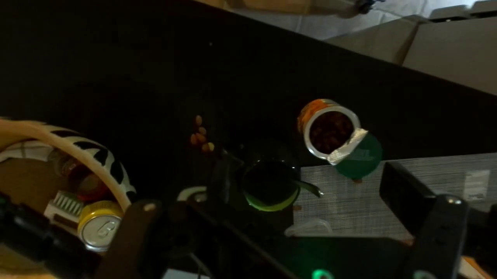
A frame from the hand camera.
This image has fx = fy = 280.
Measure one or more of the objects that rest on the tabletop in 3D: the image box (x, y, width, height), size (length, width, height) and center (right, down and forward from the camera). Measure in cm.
1. open nut can: [297, 99, 70, 66], [9.3, 8.5, 6.7], [12.3, -2.1, 46.1] cm

